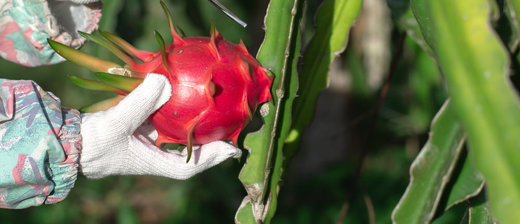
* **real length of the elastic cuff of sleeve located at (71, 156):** 3.6 in
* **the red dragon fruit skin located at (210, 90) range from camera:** 19.1 in
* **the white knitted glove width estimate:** 4.1 in
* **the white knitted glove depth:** 22.0 in
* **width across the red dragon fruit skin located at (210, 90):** 4.0 in
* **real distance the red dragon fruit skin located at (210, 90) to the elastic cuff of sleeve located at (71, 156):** 6.3 in
